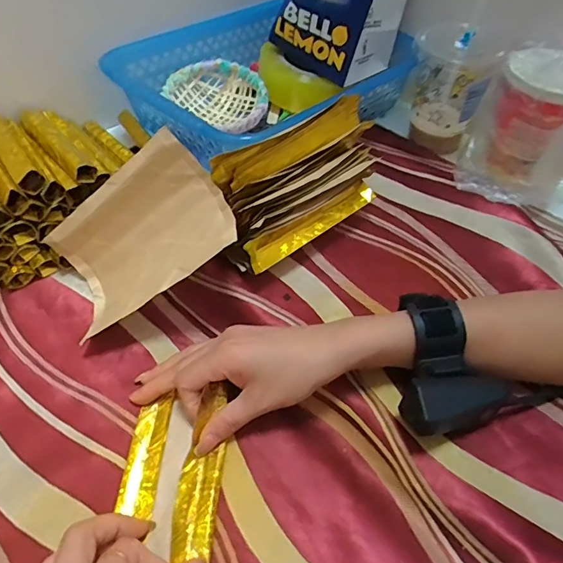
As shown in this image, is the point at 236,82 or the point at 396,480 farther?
the point at 236,82

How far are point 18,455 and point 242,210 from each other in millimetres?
236

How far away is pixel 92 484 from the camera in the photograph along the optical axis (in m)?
0.311

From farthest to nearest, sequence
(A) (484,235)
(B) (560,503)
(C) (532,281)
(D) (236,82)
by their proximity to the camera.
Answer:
1. (D) (236,82)
2. (A) (484,235)
3. (C) (532,281)
4. (B) (560,503)

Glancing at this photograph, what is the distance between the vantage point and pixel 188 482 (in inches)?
12.07

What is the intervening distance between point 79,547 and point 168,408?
103mm

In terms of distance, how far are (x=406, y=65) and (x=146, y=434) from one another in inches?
19.05

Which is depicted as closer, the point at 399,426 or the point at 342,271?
the point at 399,426

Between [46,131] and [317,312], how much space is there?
309mm

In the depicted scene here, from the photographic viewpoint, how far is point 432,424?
29.0 cm

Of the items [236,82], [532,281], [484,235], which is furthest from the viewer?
[236,82]

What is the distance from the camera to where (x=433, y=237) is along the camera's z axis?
17.34 inches

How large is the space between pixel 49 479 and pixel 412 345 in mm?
261

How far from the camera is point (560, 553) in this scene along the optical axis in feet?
0.905

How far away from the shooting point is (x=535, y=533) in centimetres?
28.1

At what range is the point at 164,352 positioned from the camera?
1.216ft

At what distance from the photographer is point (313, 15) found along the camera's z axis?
0.486m

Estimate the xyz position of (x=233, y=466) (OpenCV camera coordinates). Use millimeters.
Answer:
(-32, 127, 317)

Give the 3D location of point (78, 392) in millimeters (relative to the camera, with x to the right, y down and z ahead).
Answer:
(-152, 83, 347)

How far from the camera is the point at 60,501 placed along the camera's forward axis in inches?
12.00

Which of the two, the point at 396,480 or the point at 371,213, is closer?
the point at 396,480

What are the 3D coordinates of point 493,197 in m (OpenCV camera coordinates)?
(0.220, -0.087, 0.460)

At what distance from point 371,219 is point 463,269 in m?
0.103
